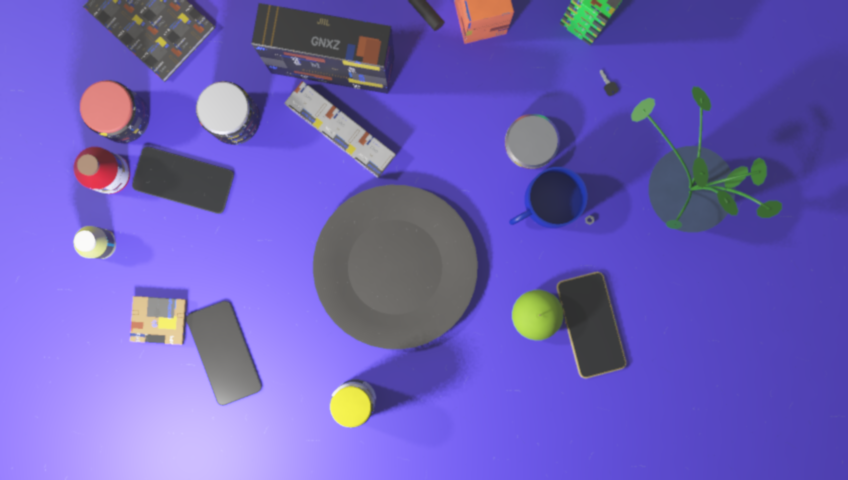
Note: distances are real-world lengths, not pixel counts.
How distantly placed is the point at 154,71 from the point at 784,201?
1.02 meters

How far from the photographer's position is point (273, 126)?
246.3cm

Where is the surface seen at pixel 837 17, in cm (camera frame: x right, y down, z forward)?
(66.0, -35.5, 247.2)

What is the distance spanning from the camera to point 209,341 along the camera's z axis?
2.44m

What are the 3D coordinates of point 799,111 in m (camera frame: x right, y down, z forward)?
(0.598, -0.205, 2.467)

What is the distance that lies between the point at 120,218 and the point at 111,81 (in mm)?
245

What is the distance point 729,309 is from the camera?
2.46 m

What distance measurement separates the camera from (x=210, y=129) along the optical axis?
7.584 feet

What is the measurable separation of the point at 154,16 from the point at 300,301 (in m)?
0.51

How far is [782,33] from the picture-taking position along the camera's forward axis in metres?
2.47

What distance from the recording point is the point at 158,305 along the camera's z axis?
2.42 metres

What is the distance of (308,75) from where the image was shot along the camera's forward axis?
2.41 meters

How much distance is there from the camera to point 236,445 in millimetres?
2445

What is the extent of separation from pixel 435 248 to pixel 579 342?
10.68 inches

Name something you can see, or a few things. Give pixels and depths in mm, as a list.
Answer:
- phone (223, 353): 2442 mm
- bottle (94, 242): 2336 mm
